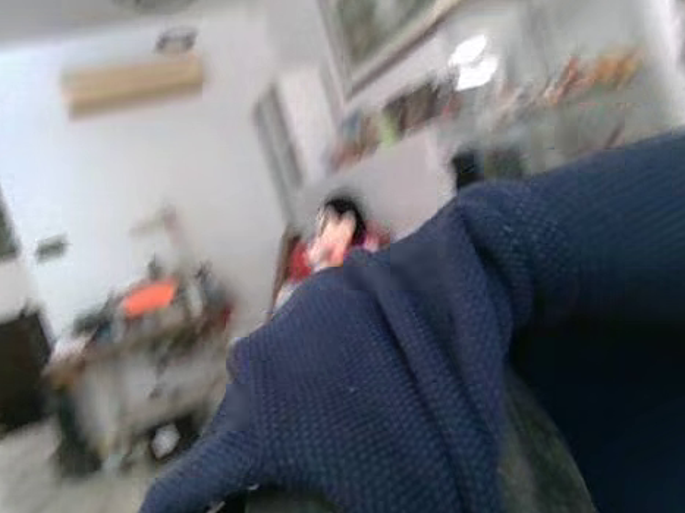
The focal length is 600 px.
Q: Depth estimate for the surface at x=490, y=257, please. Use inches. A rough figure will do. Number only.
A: 3
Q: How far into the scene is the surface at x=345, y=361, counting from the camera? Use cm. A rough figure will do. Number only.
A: 6
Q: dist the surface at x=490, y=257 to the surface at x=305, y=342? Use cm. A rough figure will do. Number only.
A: 2
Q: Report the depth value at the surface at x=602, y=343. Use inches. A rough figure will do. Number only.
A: 3
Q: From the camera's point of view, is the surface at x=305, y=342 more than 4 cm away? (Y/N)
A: Y.
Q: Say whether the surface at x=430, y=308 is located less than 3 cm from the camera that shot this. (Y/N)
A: N.
